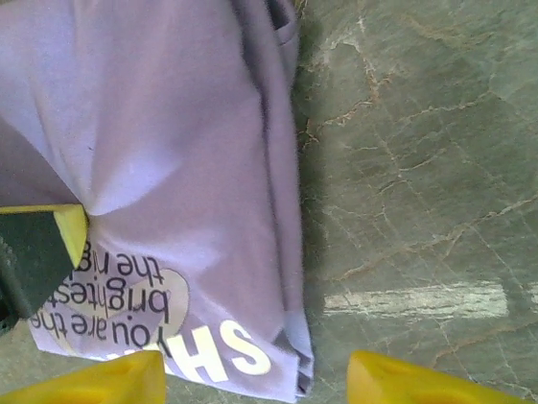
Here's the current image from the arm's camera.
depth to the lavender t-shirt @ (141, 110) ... 15.7 centimetres
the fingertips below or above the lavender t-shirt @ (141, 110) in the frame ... below
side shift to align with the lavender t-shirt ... 4.8 centimetres left
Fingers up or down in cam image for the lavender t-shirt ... up
